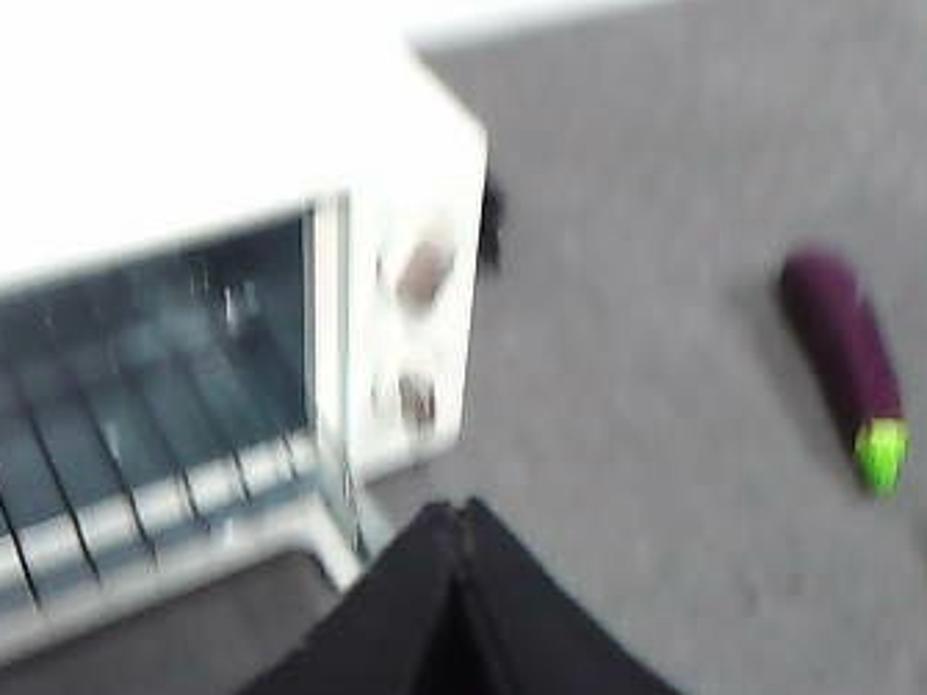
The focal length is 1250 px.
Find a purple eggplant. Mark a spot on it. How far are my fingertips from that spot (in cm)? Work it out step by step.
Where the fingertips would meet: at (462, 589), depth: about 12.3 cm
Purple eggplant: at (828, 311), depth: about 70.5 cm
Forward = object depth - fingertip depth = 70.5 - 12.3 = 58.2 cm
Right of the fingertips: about 21.0 cm
Down from the fingertips: about -1.6 cm
Total distance = sqrt(forward^2 + right^2 + down^2) = sqrt(58.2^2 + 21.0^2 + (-1.6)^2) = 61.9 cm
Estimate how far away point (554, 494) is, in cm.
63.8
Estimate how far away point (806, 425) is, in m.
0.686
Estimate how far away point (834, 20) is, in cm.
103.0
